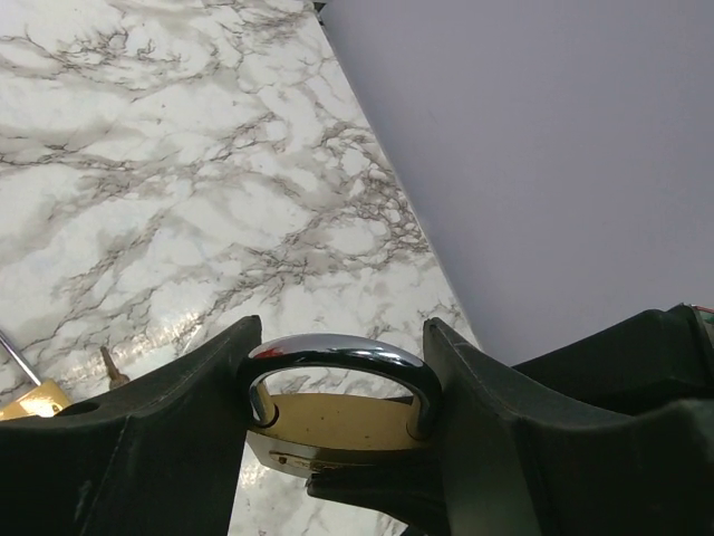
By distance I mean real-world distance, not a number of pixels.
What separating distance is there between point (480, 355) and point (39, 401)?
0.34 metres

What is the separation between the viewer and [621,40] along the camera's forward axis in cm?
48.2

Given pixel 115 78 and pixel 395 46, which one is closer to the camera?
pixel 115 78

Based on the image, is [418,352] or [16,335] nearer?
[16,335]

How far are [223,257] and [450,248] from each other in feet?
1.26

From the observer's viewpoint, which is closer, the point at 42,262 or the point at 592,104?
the point at 42,262

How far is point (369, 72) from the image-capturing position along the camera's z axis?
0.71 meters

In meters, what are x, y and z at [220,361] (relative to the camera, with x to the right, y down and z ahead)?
(-0.034, 0.022, 0.107)

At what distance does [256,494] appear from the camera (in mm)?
403

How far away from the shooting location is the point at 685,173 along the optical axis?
1.575 ft

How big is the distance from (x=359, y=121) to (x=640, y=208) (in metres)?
0.40

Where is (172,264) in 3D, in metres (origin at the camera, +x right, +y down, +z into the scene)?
(-0.182, -0.009, 0.421)

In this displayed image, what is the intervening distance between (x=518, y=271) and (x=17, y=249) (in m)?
0.59

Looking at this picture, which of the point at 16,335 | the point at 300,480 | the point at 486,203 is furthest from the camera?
the point at 486,203

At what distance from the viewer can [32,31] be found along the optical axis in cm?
40.7

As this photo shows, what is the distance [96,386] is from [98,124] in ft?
0.81

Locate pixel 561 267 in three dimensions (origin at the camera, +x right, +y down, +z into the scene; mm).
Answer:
(280, -8, 604)

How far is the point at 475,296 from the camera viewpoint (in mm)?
707

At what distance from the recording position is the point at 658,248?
0.52 metres

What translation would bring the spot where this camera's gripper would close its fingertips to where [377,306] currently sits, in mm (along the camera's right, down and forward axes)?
(29, 25, 424)

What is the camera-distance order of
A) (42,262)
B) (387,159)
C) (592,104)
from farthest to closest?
(387,159) → (592,104) → (42,262)

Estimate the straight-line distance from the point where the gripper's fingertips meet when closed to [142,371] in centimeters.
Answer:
29.9

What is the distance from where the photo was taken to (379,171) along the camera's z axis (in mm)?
663

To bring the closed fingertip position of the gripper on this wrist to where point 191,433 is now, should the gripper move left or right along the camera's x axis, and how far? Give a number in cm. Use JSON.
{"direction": "left", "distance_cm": 2.8}

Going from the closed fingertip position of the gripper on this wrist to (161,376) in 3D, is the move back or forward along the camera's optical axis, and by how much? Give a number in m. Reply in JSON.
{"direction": "back", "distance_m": 0.055}

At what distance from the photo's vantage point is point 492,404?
76 mm

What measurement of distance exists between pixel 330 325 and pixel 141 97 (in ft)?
1.05
